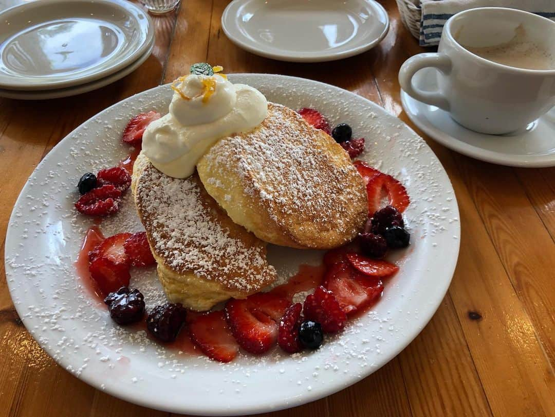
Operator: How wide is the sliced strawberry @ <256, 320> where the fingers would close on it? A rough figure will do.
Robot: Approximately 3 cm.
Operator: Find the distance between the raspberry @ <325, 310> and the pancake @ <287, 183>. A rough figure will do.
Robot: Approximately 8 cm.
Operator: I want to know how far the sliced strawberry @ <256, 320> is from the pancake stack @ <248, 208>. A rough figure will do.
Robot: Approximately 6 cm.
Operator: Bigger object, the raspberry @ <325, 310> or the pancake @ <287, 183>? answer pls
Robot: The pancake.
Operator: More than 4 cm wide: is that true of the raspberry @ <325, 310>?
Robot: No.
